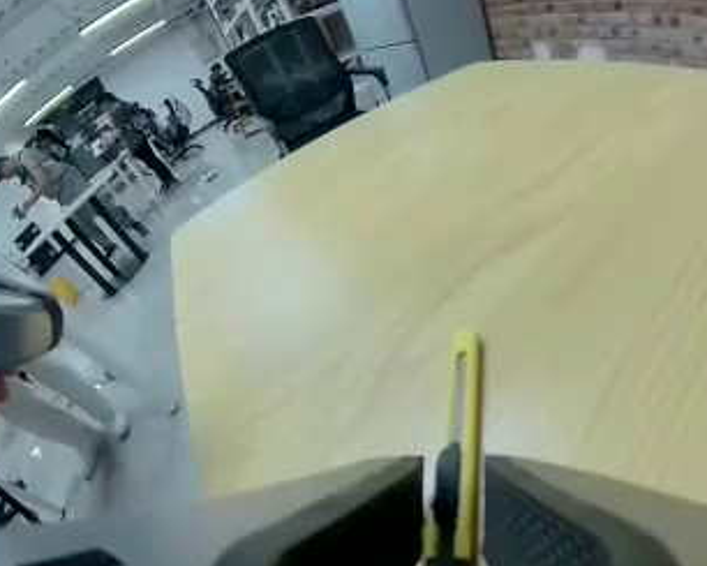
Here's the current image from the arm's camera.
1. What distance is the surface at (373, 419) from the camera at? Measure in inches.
Its depth is about 5.6in.
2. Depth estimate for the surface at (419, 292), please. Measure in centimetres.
Around 18.2cm.
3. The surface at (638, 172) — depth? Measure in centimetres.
I'd estimate 16.6cm.
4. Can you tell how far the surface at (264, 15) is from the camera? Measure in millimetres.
Its depth is about 2748mm.
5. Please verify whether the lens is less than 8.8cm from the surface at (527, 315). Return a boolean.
False
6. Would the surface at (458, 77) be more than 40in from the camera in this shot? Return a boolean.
False
